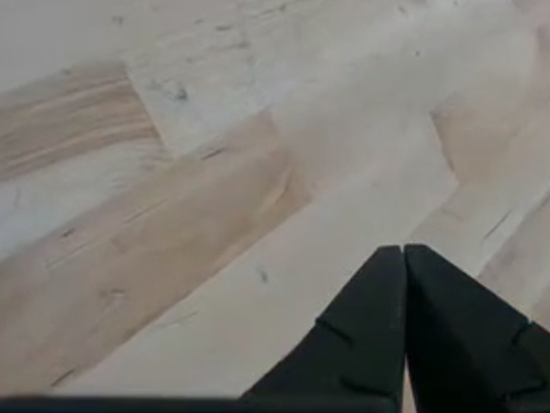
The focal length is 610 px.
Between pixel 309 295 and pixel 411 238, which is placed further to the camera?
pixel 411 238

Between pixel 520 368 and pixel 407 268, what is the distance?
0.032m

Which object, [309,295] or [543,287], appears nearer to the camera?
[309,295]

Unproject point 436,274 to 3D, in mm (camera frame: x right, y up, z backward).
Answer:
(24, -10, -90)

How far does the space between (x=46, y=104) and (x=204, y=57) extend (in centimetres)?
6.2

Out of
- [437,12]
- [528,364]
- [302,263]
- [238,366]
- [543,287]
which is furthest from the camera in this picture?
[543,287]

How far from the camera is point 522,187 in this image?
0.354m

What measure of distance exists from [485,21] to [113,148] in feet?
0.796

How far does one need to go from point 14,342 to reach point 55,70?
3.33 inches

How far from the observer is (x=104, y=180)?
0.211 m

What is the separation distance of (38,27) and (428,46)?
0.196 m

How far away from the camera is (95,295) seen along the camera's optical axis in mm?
207

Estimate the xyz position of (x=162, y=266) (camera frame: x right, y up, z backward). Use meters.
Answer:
(-0.038, -0.021, -0.220)

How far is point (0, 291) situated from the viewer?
19.1 cm

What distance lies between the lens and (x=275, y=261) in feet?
0.812

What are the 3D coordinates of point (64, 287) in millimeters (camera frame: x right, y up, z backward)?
(-65, -25, -202)

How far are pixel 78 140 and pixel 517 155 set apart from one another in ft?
0.844

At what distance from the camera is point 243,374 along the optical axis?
0.771ft

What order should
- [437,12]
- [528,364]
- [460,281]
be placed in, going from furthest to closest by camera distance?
[437,12], [460,281], [528,364]

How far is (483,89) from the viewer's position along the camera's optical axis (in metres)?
0.340

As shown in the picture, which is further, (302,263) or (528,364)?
(302,263)

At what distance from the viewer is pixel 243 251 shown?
0.785ft

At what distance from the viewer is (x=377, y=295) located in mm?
83
